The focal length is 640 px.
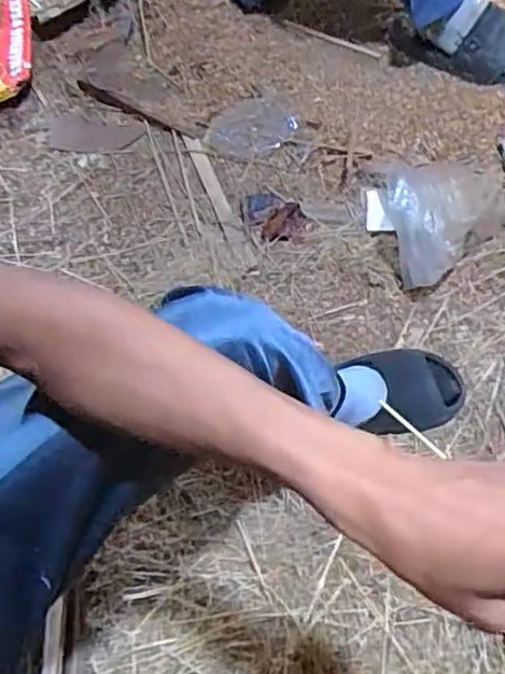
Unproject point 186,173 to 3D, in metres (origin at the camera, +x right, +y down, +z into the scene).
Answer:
(-0.104, -0.262, 1.001)

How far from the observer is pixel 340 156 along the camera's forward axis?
3.169 feet

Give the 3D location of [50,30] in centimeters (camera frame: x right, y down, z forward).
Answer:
(-33.8, -51.3, 103.7)

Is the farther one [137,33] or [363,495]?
[137,33]

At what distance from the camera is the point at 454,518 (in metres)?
0.28

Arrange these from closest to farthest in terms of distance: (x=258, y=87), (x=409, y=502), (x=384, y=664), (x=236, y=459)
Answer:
1. (x=409, y=502)
2. (x=236, y=459)
3. (x=384, y=664)
4. (x=258, y=87)

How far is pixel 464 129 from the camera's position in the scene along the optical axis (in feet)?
3.17

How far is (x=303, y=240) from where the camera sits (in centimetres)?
94.4

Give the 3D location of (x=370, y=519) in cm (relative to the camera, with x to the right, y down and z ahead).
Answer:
(5.4, 8.1, 29.6)

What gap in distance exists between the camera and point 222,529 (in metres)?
0.80

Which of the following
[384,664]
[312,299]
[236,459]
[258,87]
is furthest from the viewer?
[258,87]

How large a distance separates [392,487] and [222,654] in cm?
53.0

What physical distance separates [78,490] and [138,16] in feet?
2.87

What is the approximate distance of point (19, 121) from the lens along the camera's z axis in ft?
3.29

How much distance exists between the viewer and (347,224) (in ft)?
3.14

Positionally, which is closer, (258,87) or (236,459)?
(236,459)

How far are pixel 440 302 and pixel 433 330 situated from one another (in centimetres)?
4.6

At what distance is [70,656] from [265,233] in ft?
1.95

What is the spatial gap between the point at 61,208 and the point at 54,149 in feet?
0.35

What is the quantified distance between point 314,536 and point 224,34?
2.659 feet

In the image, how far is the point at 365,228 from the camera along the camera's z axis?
95.0cm

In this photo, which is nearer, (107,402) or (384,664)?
(107,402)

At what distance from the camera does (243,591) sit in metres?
0.77
